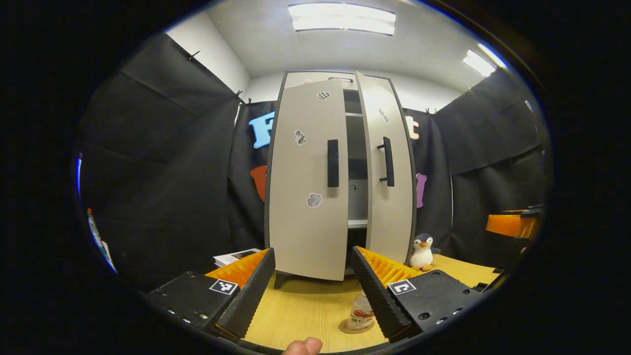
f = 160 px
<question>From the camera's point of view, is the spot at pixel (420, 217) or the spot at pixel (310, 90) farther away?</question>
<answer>the spot at pixel (420, 217)</answer>
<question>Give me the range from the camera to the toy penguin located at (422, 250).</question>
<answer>54.8cm</answer>
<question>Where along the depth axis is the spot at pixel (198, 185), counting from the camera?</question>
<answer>71.4cm</answer>
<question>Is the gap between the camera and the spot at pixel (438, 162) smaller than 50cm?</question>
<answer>no</answer>
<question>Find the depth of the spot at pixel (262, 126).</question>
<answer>107.8cm</answer>
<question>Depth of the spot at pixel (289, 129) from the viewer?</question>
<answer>48.0cm</answer>
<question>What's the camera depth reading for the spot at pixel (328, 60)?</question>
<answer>151.7cm</answer>
